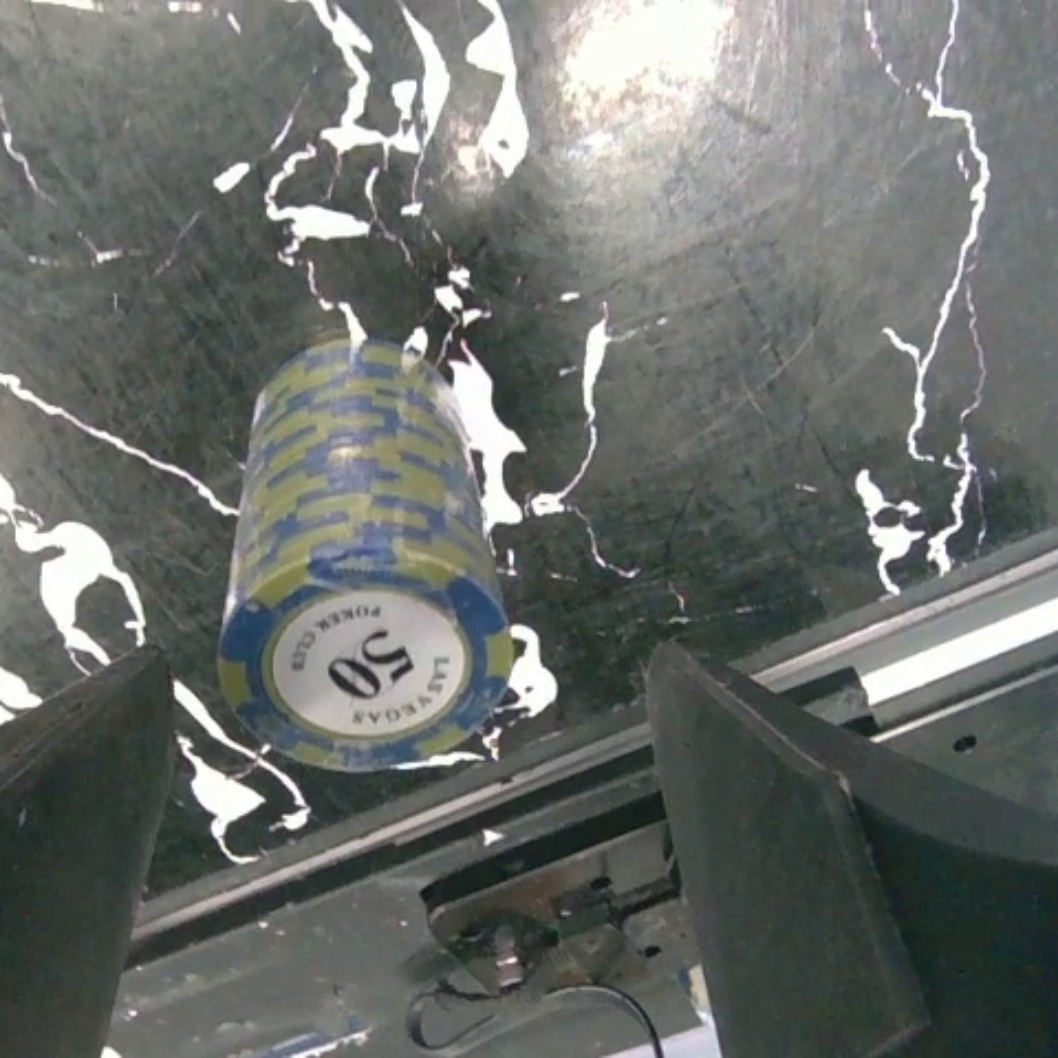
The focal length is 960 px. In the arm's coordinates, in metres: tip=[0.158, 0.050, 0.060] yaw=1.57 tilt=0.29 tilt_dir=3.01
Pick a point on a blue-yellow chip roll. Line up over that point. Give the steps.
Blue-yellow chip roll: pixel (364, 640)
Spot straight below the gripper: (376, 651)
Offset right in the image ≈ -0.001 m
Offset up in the image ≈ 0.017 m
Image right, in the arm's axes = (cos(yaw), sin(yaw)) = (cos(1.57), sin(1.57)) = (0.001, 1.000)
Image up, in the arm's axes = (-sin(yaw), cos(yaw)) = (-1.000, 0.001)
Move = offset right × image right + offset up × image up = -0.001 × (0.001, 1.000) + 0.017 × (-1.000, 0.001) = (-0.017, -0.001) m
Target = tip + move = (0.158, 0.050) + (-0.017, -0.001) = (0.141, 0.049) m
Length of the move = √((-0.017)² + (-0.001)²) = 0.017 m
Lined up before the move (within 0.02 m)? 0.017 < 0.02, so yes
